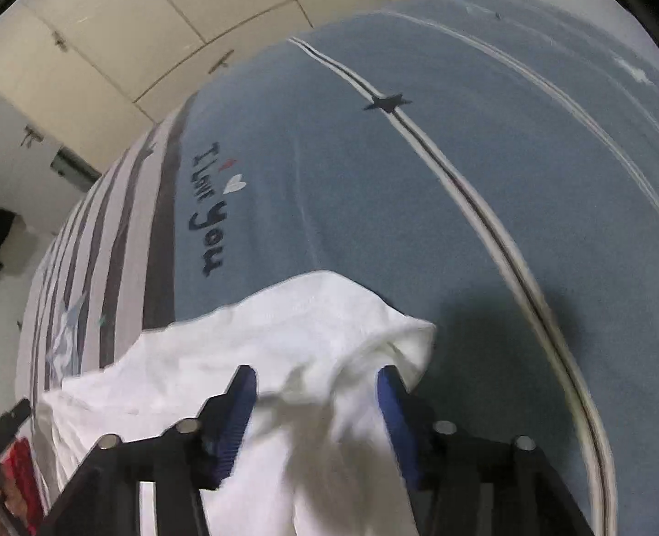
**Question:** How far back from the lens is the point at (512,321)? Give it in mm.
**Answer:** 112 millimeters

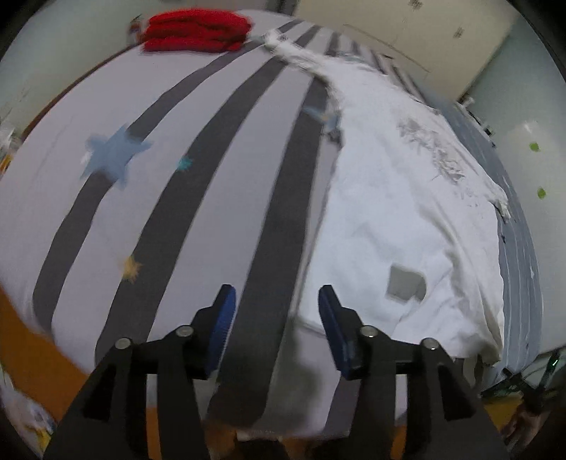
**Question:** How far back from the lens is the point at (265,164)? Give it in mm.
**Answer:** 218 millimeters

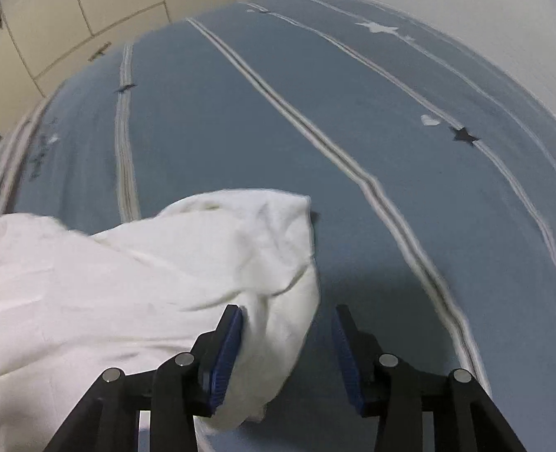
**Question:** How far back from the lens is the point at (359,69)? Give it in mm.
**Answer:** 289 millimeters

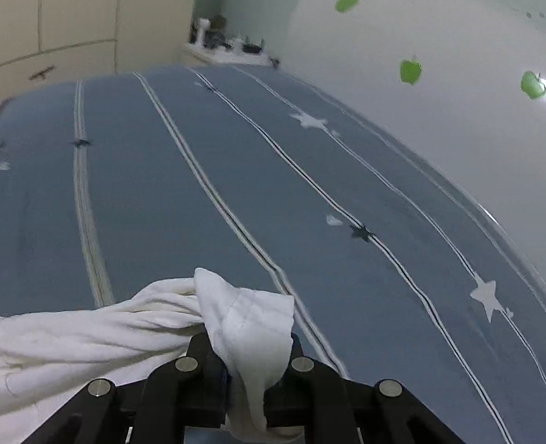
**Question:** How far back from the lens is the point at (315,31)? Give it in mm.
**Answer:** 886 millimeters

